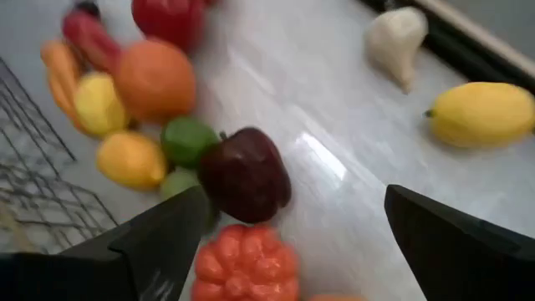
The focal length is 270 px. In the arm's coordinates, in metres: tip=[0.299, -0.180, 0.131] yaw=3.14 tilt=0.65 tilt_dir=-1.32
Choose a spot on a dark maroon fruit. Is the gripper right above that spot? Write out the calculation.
Dark maroon fruit: at (243, 174)
Going straight down, the gripper lands at: (311, 212)
Offset right in the picture ≈ -0.046 m
Offset up in the picture ≈ 0.025 m
Picture right, in the arm's axes = (cos(yaw), sin(yaw)) = (cos(3.14), sin(3.14)) = (-1.000, 0.002)
Picture up, in the arm's axes = (-sin(yaw), cos(yaw)) = (-0.002, -1.000)
Move = offset right × picture right + offset up × picture up = -0.046 × (-1.000, 0.002) + 0.025 × (-0.002, -1.000) = (0.046, -0.025) m
New position = tip + move = (0.299, -0.180) + (0.046, -0.025) = (0.345, -0.205) m
Distance to move = √(0.046² + (-0.025)²) = 0.052 m
Lined up (within 0.02 m)? 0.052 ≥ 0.02, so no
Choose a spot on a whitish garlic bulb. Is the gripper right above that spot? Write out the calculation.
Whitish garlic bulb: at (394, 38)
Going straight down, the gripper lands at: (311, 212)
Offset right in the picture ≈ 0.076 m
Offset up in the picture ≈ 0.138 m
Picture right, in the arm's axes = (cos(yaw), sin(yaw)) = (cos(3.14), sin(3.14)) = (-1.000, 0.002)
Picture up, in the arm's axes = (-sin(yaw), cos(yaw)) = (-0.002, -1.000)
Move = offset right × picture right + offset up × picture up = 0.076 × (-1.000, 0.002) + 0.138 × (-0.002, -1.000) = (-0.076, -0.138) m
New position = tip + move = (0.299, -0.180) + (-0.076, -0.138) = (0.223, -0.318) m
Distance to move = √((-0.076)² + (-0.138)²) = 0.158 m
Lined up (within 0.02 m)? 0.158 ≥ 0.02, so no
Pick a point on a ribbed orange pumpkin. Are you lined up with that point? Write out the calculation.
Ribbed orange pumpkin: at (243, 262)
Going straight down, the gripper lands at: (311, 212)
Offset right in the picture ≈ -0.046 m
Offset up in the picture ≈ -0.036 m
Picture right, in the arm's axes = (cos(yaw), sin(yaw)) = (cos(3.14), sin(3.14)) = (-1.000, 0.002)
Picture up, in the arm's axes = (-sin(yaw), cos(yaw)) = (-0.002, -1.000)
Move = offset right × picture right + offset up × picture up = -0.046 × (-1.000, 0.002) + (-0.036) × (-0.002, -1.000) = (0.046, 0.036) m
New position = tip + move = (0.299, -0.180) + (0.046, 0.036) = (0.345, -0.144) m
Distance to move = √(0.046² + 0.036²) = 0.058 m
Lined up (within 0.02 m)? 0.058 ≥ 0.02, so no
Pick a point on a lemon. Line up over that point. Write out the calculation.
Lemon: at (480, 113)
Going straight down, the gripper lands at: (311, 212)
Offset right in the picture ≈ 0.127 m
Offset up in the picture ≈ 0.067 m
Picture right, in the arm's axes = (cos(yaw), sin(yaw)) = (cos(3.14), sin(3.14)) = (-1.000, 0.002)
Picture up, in the arm's axes = (-sin(yaw), cos(yaw)) = (-0.002, -1.000)
Move = offset right × picture right + offset up × picture up = 0.127 × (-1.000, 0.002) + 0.067 × (-0.002, -1.000) = (-0.127, -0.067) m
New position = tip + move = (0.299, -0.180) + (-0.127, -0.067) = (0.172, -0.247) m
Distance to move = √((-0.127)² + (-0.067)²) = 0.144 m
Already lined up (within 0.02 m)? 0.144 ≥ 0.02, so no
